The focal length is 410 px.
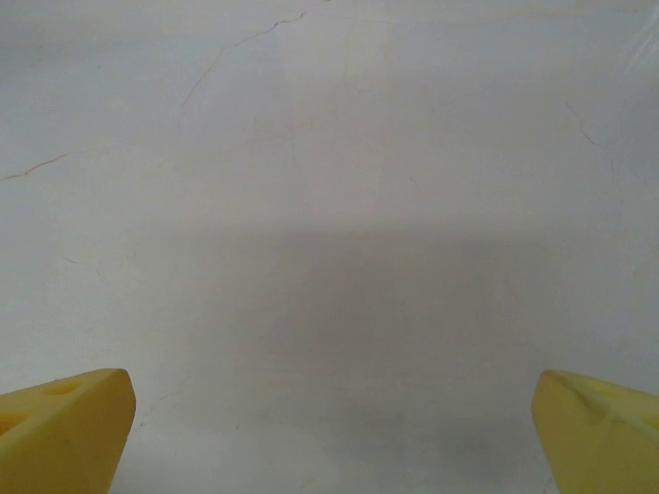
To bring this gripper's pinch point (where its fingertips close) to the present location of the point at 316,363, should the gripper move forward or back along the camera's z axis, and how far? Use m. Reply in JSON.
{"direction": "forward", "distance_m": 0.068}

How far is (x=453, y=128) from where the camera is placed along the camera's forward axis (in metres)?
0.21

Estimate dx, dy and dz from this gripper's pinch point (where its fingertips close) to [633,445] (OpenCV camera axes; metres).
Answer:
(0.048, -0.001, -0.029)

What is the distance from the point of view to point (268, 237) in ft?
0.62

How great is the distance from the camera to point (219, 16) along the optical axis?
26.1 cm

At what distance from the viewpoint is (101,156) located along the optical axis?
217mm

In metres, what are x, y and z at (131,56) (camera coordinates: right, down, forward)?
(-0.123, -0.120, 0.251)

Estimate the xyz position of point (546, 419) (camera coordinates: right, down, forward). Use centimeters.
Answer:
(4.9, 3.9, 9.0)

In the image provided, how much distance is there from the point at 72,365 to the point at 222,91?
0.526ft

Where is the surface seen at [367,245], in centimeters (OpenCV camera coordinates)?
(1.8, -0.1, 18.2)

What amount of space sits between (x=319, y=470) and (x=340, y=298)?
65 millimetres

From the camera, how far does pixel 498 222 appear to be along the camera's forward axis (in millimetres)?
182

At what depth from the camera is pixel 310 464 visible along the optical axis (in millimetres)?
146

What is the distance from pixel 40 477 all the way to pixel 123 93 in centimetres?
22.6

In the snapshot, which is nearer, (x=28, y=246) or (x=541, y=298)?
(x=541, y=298)

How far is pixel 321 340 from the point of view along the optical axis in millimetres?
166

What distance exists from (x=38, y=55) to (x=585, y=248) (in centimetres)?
33.4

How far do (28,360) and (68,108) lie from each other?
0.15m

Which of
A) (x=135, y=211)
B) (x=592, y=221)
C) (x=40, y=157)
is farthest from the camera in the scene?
(x=40, y=157)

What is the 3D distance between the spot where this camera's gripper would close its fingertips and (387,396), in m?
0.07

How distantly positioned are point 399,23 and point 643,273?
0.19 m

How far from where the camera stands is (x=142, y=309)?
0.18 metres

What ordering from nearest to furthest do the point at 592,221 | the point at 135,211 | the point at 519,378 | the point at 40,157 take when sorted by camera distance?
the point at 519,378 → the point at 592,221 → the point at 135,211 → the point at 40,157

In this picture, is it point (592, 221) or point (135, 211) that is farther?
point (135, 211)

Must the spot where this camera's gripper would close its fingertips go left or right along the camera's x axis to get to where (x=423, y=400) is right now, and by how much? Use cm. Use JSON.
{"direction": "right", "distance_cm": 3.5}

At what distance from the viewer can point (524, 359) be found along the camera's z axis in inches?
6.14
